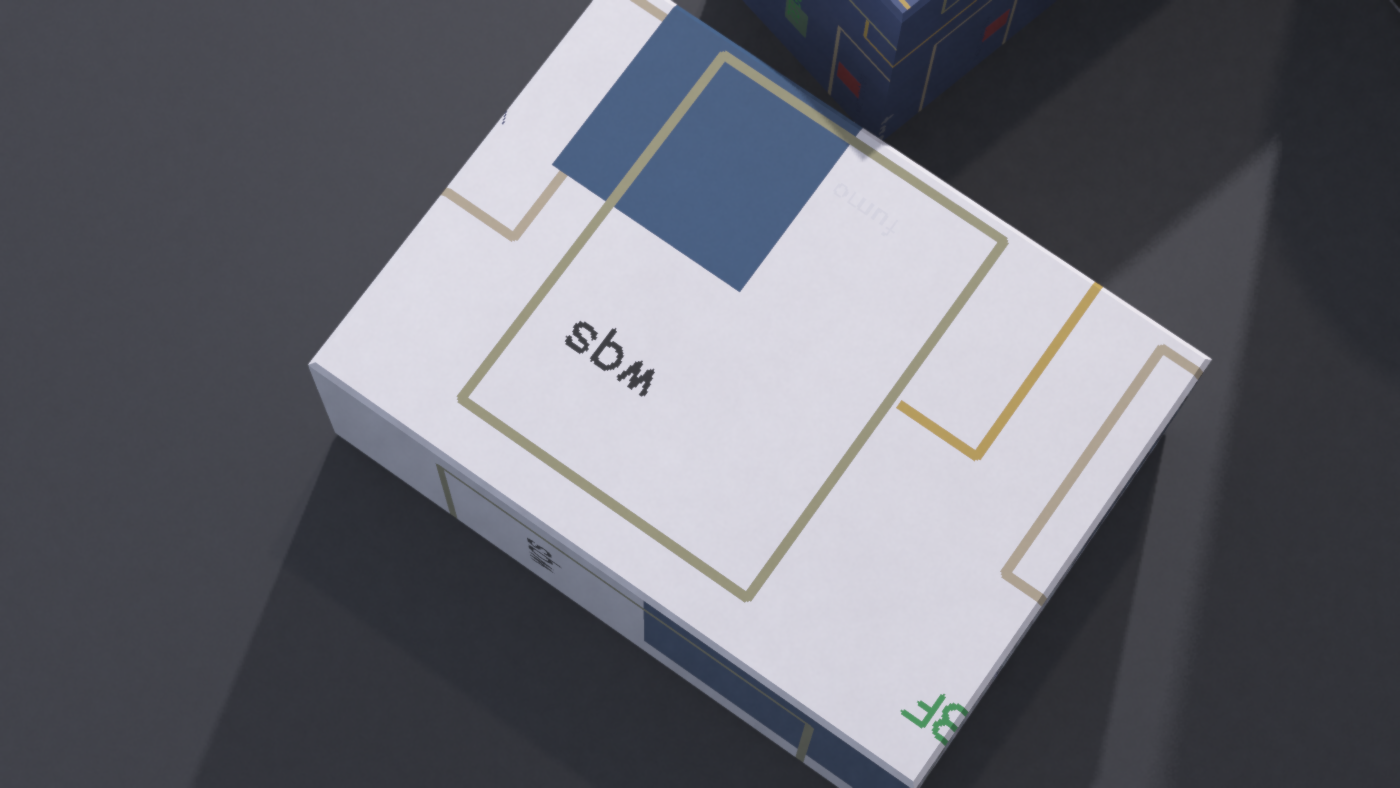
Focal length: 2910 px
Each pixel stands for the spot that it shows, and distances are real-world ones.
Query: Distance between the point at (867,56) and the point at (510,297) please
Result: 6.6 cm.
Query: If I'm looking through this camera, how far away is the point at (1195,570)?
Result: 43.4 cm.
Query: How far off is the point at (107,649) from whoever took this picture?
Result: 42.8 cm.
